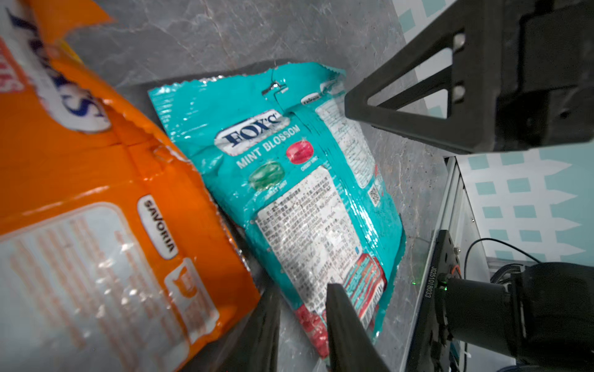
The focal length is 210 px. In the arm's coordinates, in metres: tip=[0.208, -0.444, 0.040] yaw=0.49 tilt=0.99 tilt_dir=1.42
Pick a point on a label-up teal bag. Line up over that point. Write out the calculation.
Label-up teal bag: pixel (271, 142)
Spot straight below the gripper: (290, 295)
Error right in the picture ≈ -0.014 m
Error up in the picture ≈ 0.070 m
Picture right, in the arm's axes = (cos(yaw), sin(yaw)) = (cos(0.49), sin(0.49)) = (0.882, 0.471)
Picture up, in the arm's axes = (-sin(yaw), cos(yaw)) = (-0.471, 0.882)
Move = error right * picture right + error up * picture up = -0.014 * (0.882, 0.471) + 0.070 * (-0.471, 0.882) = (-0.045, 0.055) m
Goal = tip + move = (0.208, -0.444) + (-0.045, 0.055) = (0.163, -0.389) m
Distance to move = sqrt((-0.045)^2 + 0.055^2) = 0.071 m
Lined up already (within 0.02 m)? 0.071 >= 0.02, so no
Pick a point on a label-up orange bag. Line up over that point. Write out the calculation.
Label-up orange bag: pixel (126, 283)
Spot straight below the gripper: (290, 295)
Error right in the picture ≈ -0.064 m
Error up in the picture ≈ 0.012 m
Picture right, in the arm's axes = (cos(yaw), sin(yaw)) = (cos(0.49), sin(0.49)) = (0.882, 0.471)
Picture up, in the arm's axes = (-sin(yaw), cos(yaw)) = (-0.471, 0.882)
Move = error right * picture right + error up * picture up = -0.064 * (0.882, 0.471) + 0.012 * (-0.471, 0.882) = (-0.062, -0.020) m
Goal = tip + move = (0.208, -0.444) + (-0.062, -0.020) = (0.146, -0.464) m
Distance to move = sqrt((-0.062)^2 + (-0.020)^2) = 0.065 m
Lined up already (within 0.02 m)? 0.065 >= 0.02, so no
